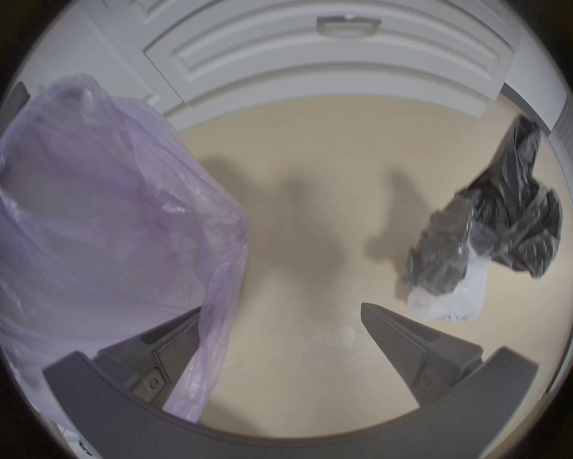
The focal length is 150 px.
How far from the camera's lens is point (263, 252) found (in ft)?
0.692

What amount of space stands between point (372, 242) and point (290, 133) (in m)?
0.239

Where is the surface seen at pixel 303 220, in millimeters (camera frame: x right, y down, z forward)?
(22, -12, 210)

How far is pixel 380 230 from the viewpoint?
179 mm

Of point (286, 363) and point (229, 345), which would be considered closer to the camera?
point (286, 363)

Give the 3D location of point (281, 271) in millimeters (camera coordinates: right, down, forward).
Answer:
(-6, 55, 197)

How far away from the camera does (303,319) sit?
0.569 feet

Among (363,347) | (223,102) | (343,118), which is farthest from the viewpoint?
(223,102)

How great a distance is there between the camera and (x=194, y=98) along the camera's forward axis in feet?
0.917

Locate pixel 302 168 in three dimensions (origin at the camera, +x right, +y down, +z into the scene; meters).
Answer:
(0.025, -0.098, 0.235)

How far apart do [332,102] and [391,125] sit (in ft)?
0.440

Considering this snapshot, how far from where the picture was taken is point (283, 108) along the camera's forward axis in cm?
29.4

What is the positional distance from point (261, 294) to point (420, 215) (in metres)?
0.242

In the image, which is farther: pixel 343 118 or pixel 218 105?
pixel 218 105

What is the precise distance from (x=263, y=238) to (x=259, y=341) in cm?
14.2

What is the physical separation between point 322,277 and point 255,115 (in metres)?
0.371

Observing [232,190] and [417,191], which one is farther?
[232,190]

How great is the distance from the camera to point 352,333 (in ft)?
0.505

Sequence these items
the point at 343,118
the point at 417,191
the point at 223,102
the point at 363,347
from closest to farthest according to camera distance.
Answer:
1. the point at 363,347
2. the point at 417,191
3. the point at 343,118
4. the point at 223,102

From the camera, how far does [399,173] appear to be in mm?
193

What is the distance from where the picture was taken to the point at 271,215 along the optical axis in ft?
0.734

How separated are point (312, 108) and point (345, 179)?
0.651 feet

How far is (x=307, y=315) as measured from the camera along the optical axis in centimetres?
17.3
